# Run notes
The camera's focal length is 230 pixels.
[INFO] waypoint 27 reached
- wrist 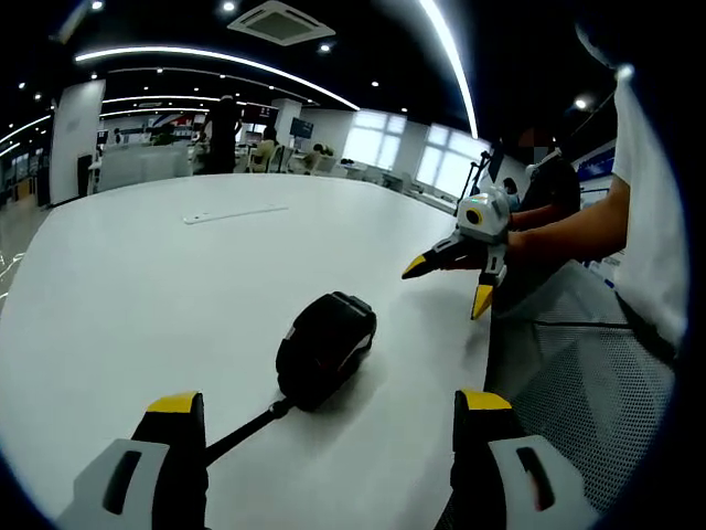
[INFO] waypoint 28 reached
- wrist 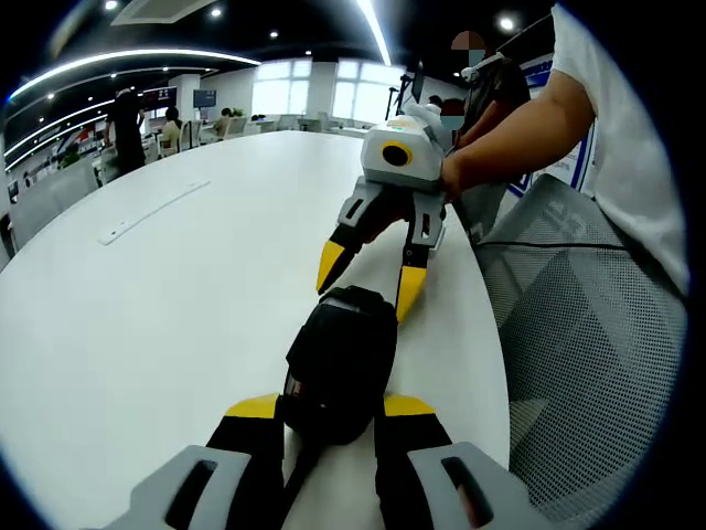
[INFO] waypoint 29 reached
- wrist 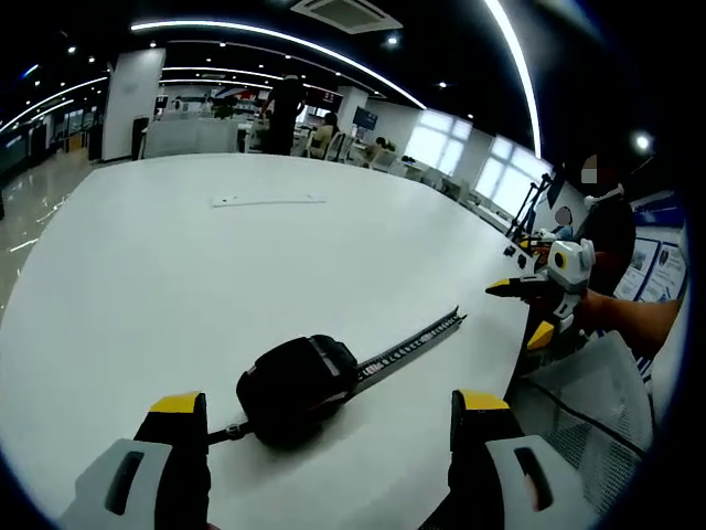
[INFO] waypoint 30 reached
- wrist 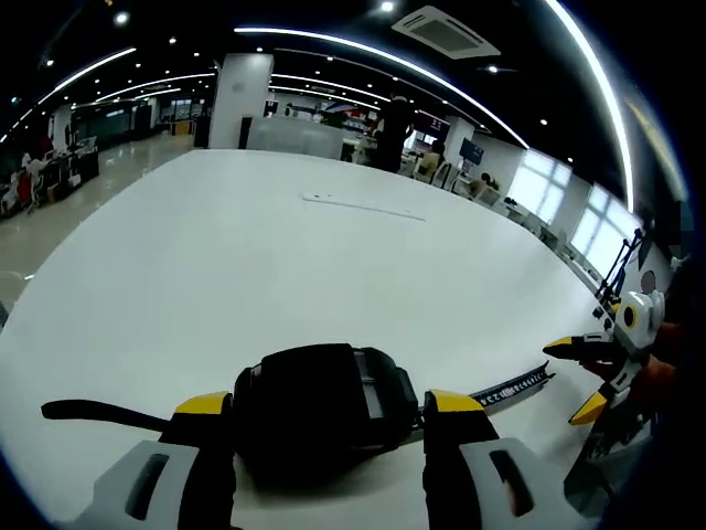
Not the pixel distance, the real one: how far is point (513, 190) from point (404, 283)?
approx 256.6 in

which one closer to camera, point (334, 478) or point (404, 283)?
I'd say point (334, 478).

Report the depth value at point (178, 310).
Somewhere near 6.7 in.

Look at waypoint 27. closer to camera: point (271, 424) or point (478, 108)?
That would be point (271, 424).

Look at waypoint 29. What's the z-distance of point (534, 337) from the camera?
It's 8.3 in away.

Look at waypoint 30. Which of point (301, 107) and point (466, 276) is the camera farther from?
Looks like point (301, 107).

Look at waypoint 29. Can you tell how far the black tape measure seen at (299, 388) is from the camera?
4.8 in or so.

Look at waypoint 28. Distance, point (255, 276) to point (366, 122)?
It comes to 223.1 in.

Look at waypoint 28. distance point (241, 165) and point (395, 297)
24.1 in

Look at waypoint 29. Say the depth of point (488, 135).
154.8 in from the camera.

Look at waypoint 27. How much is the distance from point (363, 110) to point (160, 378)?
It's about 285.1 in.

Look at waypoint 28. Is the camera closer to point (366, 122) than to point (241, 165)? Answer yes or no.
no

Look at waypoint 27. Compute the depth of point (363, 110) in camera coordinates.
Roughly 212.6 in from the viewpoint.

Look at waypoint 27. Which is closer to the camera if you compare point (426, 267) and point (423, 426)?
Point (423, 426), it seems.

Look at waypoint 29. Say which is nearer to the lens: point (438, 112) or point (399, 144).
Going with point (438, 112).

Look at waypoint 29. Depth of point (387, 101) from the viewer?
It's roughly 216.4 in from the lens.

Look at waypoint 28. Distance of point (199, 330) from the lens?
Approximately 6.9 in.

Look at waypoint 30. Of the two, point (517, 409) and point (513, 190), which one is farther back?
Point (513, 190) is more distant.

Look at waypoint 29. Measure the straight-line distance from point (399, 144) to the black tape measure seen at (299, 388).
Just about 279.0 in.

